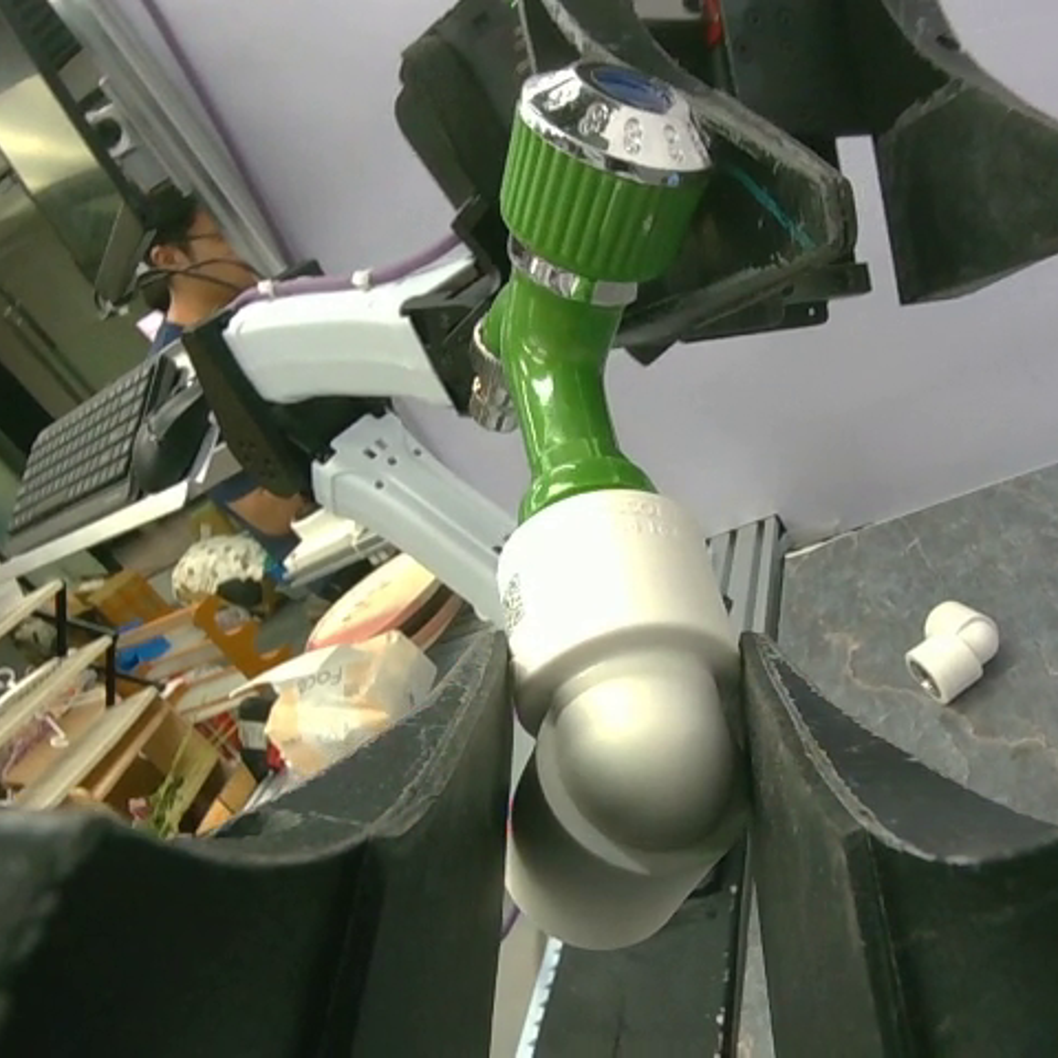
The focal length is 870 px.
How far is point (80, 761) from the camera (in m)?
2.284
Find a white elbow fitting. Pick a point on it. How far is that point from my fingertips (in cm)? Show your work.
Where the fingertips would meet: pixel (635, 651), depth ≈ 14.9 cm
White elbow fitting: pixel (946, 662), depth ≈ 51.7 cm
Forward = object depth − fingertip depth = 51.7 − 14.9 = 36.8 cm
Right of the fingertips ≈ 18.2 cm
Down from the fingertips ≈ 5.8 cm
Distance = √(forward² + right² + down²) = √(36.8² + 18.2² + 5.8²) = 41.5 cm
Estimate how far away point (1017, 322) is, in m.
0.696
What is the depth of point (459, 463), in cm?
86.0
